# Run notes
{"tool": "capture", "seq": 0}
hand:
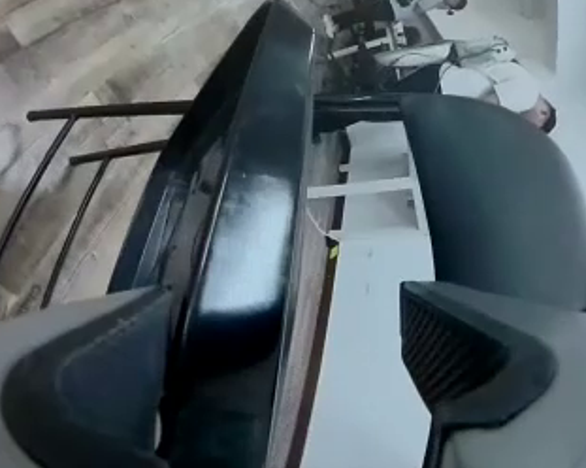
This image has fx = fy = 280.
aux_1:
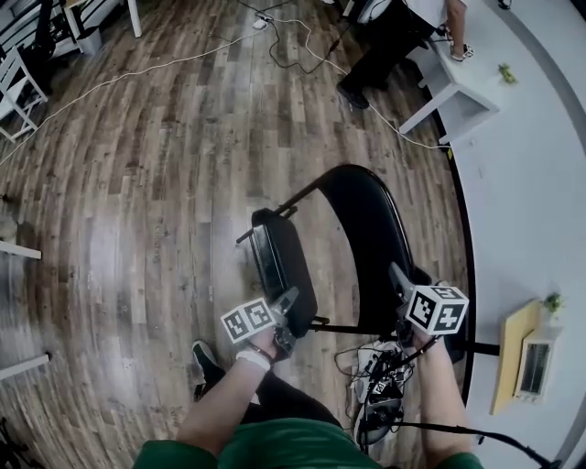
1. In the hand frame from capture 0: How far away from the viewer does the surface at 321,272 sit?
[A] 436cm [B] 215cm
[B]
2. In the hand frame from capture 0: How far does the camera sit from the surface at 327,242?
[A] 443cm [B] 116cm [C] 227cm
[C]
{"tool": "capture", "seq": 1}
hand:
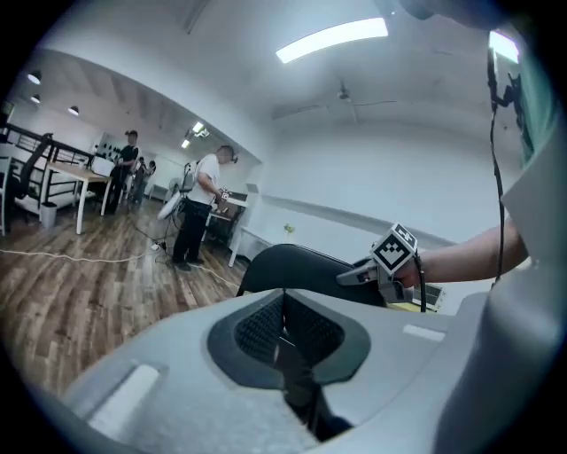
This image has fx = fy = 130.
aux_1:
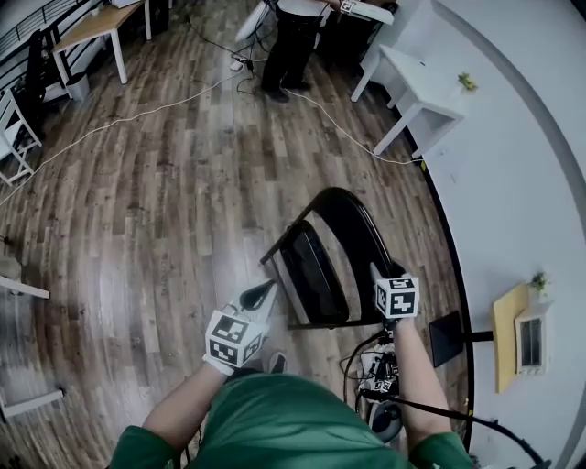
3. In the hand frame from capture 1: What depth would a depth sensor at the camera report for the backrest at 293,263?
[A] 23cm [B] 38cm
[B]
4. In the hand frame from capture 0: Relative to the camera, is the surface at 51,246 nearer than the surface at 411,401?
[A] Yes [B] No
[A]
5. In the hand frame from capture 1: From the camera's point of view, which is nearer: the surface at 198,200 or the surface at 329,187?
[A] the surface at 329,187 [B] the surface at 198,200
[B]
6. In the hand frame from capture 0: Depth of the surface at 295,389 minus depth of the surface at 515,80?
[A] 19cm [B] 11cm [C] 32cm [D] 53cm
[D]
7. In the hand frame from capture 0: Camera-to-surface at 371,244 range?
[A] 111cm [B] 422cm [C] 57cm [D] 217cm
[D]
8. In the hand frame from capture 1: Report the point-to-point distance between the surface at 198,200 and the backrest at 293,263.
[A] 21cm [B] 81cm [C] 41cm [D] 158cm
[D]
